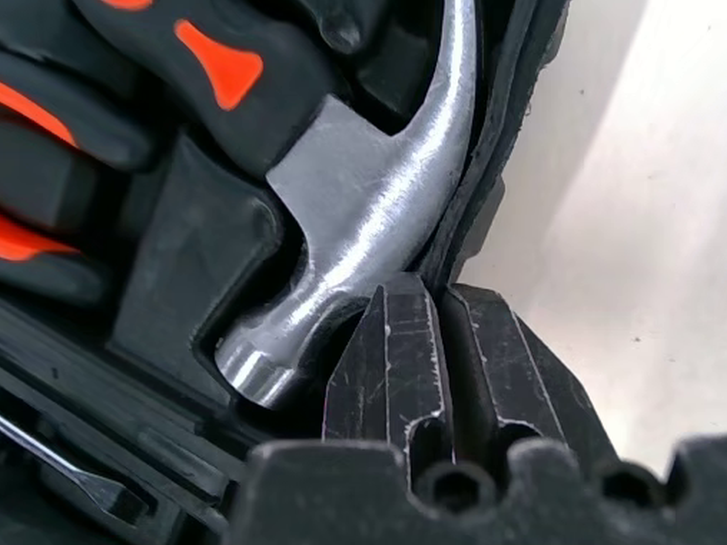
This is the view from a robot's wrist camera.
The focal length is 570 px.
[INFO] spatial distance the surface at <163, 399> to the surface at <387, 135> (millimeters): 71
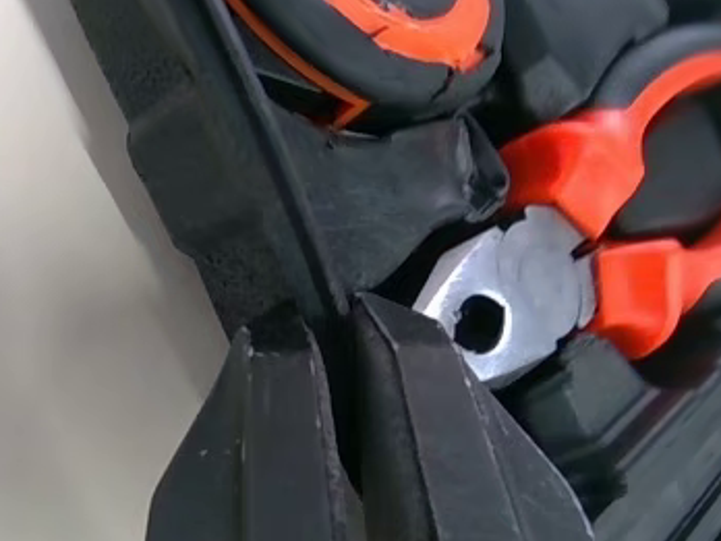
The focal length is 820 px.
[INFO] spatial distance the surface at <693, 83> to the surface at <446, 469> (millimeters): 119
